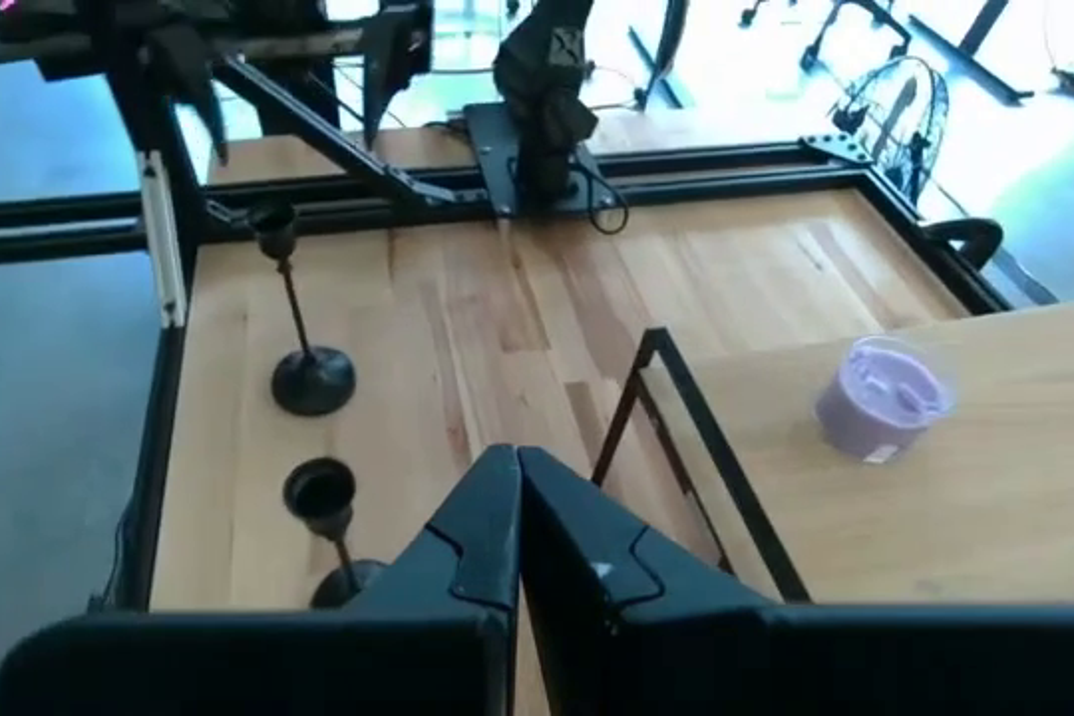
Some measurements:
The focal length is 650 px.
> Okay, and how long is the purple cup at (x=886, y=398)?
Best guess, 6.6 cm.
